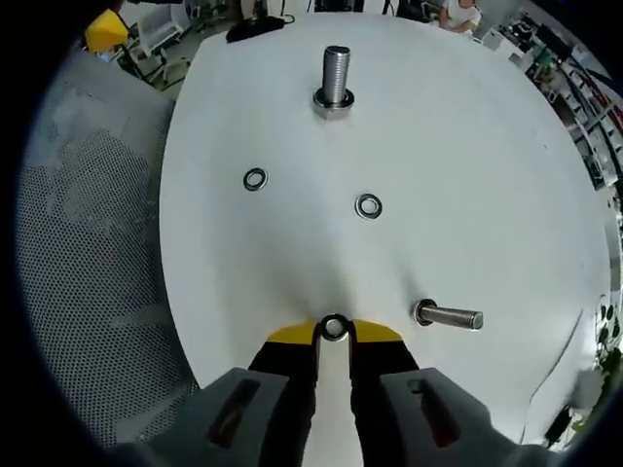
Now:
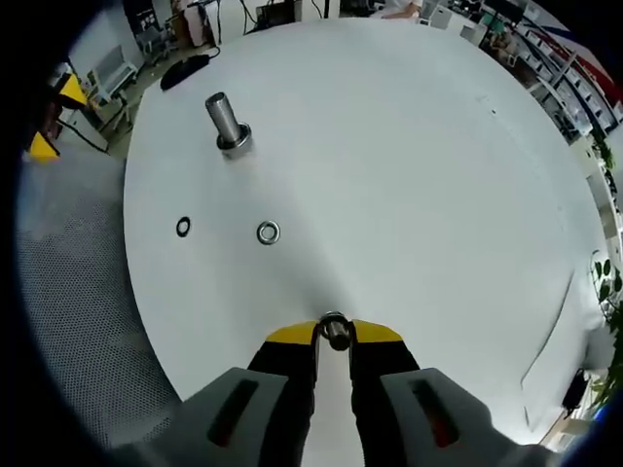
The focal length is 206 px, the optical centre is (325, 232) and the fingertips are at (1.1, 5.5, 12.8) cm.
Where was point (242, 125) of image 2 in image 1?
[347, 91]
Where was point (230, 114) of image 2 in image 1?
[345, 72]
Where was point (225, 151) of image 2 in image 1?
[320, 109]
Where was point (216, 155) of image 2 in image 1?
[304, 114]
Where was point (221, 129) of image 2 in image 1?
[326, 85]
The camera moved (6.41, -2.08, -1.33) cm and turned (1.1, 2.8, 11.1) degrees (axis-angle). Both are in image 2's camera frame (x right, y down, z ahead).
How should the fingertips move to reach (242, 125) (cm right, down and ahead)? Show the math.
Match in image 1: (347, 91)
Lens distortion: too large to triangulate
Depth ≈ 16.9 cm
Right of the camera ≈ -8.0 cm
Down from the camera ≈ -10.4 cm
From the fingertips = (right, down, depth) − fingertips = (-8.0, -10.4, 16.9) − (1.1, 5.5, 12.8) = (-9.1, -15.9, 4.1) cm
Is that point where the fingertips would close? no
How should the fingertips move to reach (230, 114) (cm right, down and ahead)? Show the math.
Match in image 1: (345, 72)
Lens distortion: too large to triangulate
Depth ≈ 13.8 cm
Right of the camera ≈ -8.0 cm
Down from the camera ≈ -9.9 cm
From the fingertips = (right, down, depth) − fingertips = (-8.0, -9.9, 13.8) − (1.1, 5.5, 12.8) = (-9.1, -15.4, 1.0) cm
Is that point where the fingertips would close? no
